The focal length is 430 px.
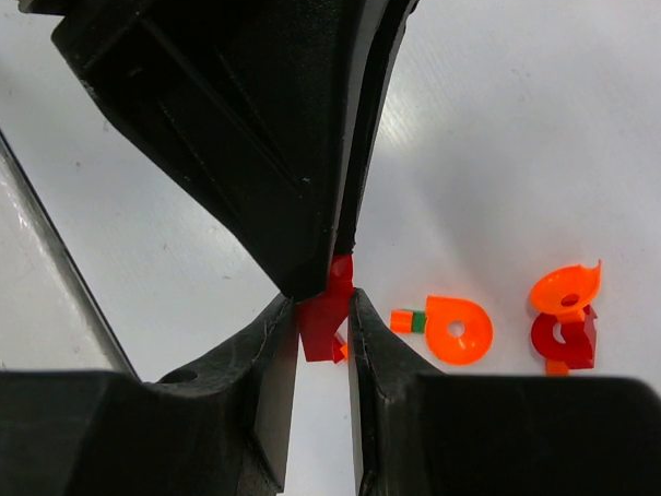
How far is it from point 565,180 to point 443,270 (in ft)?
0.371

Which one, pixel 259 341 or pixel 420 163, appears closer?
pixel 259 341

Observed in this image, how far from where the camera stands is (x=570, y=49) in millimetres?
314

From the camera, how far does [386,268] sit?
0.334m

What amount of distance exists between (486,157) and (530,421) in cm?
32.0

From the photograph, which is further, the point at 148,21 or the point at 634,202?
the point at 634,202

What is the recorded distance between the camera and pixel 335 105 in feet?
0.302

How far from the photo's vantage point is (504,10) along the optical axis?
1.048ft

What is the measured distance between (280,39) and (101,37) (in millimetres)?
36

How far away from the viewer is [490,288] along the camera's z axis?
1.064 feet

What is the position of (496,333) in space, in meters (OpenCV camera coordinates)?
(0.127, 0.065, 0.324)

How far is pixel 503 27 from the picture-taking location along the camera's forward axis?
1.049 feet

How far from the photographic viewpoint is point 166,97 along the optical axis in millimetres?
103

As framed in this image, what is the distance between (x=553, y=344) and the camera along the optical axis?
0.979ft

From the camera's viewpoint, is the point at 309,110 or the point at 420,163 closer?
the point at 309,110

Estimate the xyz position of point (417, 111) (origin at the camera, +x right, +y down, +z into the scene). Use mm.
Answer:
(68, -105, 329)

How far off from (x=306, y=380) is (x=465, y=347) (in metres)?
0.254

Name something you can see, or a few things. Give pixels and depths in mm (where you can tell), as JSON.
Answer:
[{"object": "red lego", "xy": [326, 317], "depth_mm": 112}, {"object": "red ring", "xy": [563, 339]}]
